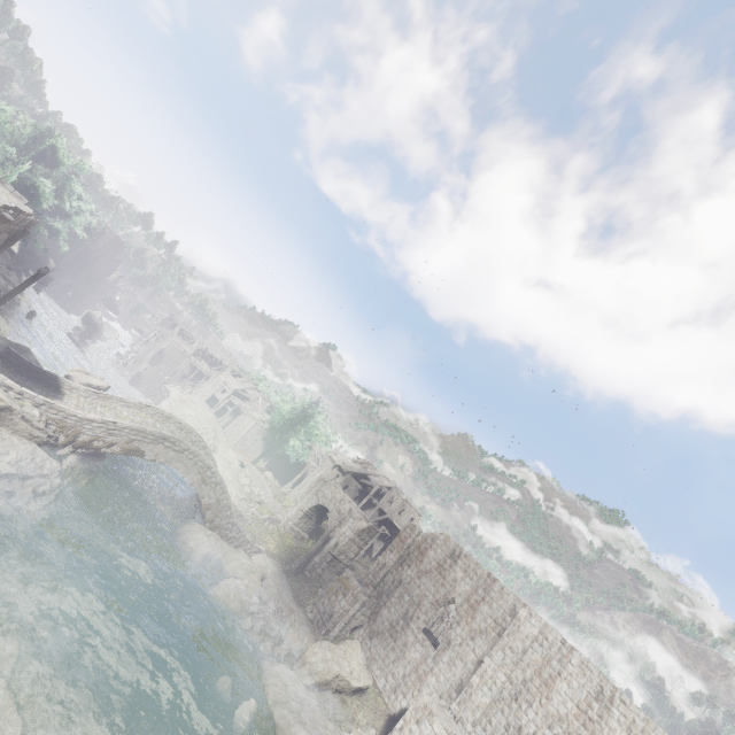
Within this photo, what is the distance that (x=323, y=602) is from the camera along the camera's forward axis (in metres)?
25.4

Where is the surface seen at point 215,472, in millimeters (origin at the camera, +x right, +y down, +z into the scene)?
(-9840, 6795, 23766)

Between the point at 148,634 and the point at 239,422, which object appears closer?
the point at 148,634

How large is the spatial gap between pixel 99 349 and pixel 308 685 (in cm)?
4878

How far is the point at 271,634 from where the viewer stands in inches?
834

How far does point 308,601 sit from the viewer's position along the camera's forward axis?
85.2 ft

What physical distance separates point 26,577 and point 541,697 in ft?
77.0

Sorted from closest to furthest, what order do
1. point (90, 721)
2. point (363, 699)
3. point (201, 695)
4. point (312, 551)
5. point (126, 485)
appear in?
point (90, 721) < point (201, 695) < point (363, 699) < point (126, 485) < point (312, 551)

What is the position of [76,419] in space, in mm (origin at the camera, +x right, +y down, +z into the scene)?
(-14854, 2666, 18750)

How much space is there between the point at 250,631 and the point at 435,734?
10.5 m

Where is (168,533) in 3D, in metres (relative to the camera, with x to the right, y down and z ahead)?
(-12.48, 10.39, 23.02)

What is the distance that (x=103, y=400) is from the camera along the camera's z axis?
2241 cm

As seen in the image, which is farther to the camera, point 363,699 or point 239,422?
point 239,422

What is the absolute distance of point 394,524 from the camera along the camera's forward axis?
1716 inches

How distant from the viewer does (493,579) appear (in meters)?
23.4

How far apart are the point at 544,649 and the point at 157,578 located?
20.8m

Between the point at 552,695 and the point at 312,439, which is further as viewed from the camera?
the point at 312,439

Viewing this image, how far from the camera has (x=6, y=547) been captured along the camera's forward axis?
43.6 ft

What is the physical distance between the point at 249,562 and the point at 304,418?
28.6m

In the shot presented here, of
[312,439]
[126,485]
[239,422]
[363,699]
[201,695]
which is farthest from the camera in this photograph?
[239,422]

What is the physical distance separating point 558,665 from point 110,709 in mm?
20041

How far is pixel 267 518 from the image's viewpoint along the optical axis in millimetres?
33250

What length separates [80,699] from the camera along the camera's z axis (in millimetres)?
11367
